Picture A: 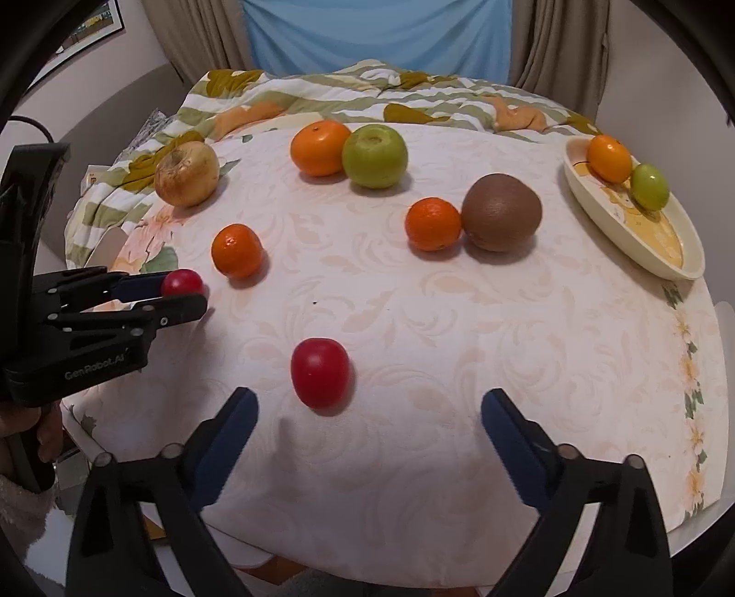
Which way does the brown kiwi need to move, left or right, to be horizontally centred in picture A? left
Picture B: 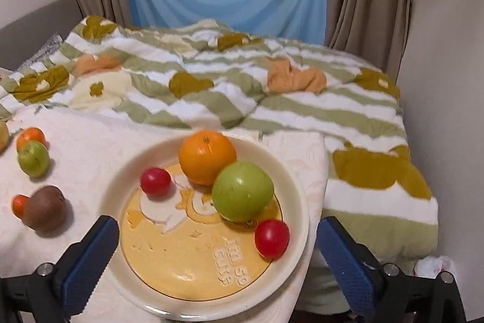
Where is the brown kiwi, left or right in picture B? left
